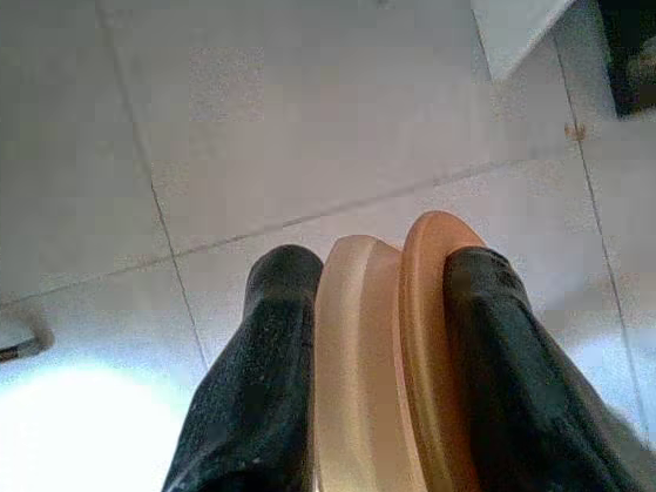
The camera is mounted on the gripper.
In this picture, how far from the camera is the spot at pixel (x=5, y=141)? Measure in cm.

83.0 centimetres

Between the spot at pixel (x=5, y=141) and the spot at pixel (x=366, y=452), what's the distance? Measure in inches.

37.9 inches

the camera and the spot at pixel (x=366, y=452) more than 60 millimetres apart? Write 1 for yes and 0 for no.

1

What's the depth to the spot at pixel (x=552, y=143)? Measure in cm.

60.3 centimetres

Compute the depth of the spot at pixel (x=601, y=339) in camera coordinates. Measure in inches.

24.5 inches

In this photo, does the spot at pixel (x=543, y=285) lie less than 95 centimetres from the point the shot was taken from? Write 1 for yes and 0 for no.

1

